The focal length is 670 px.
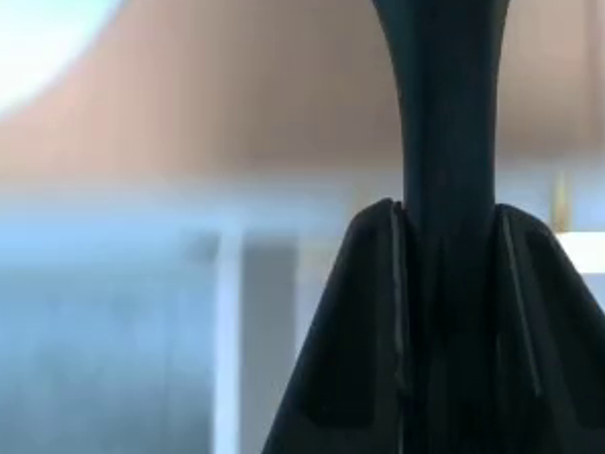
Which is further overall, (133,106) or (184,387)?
(184,387)

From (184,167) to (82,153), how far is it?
0.127ft

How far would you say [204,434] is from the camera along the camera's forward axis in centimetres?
108.6

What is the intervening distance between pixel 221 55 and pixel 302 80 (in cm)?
3.1

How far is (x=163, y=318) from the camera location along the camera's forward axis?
3.698 ft

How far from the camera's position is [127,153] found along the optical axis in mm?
239

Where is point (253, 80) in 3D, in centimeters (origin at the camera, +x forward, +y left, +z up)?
(23.2, 1.6, 5.0)

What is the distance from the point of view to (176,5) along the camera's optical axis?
0.803ft

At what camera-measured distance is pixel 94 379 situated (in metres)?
1.16

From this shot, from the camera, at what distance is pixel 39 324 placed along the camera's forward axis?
1201mm

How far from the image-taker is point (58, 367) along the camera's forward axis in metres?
1.18

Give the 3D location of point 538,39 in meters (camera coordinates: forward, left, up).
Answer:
(0.206, -0.076, 0.061)

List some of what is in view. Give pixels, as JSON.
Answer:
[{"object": "slim dark utensil", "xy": [432, 43]}]

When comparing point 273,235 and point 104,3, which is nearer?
point 104,3

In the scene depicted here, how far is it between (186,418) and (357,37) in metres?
0.97

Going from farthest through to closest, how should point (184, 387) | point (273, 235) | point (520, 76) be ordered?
point (184, 387), point (273, 235), point (520, 76)

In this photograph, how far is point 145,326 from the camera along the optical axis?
1.14m
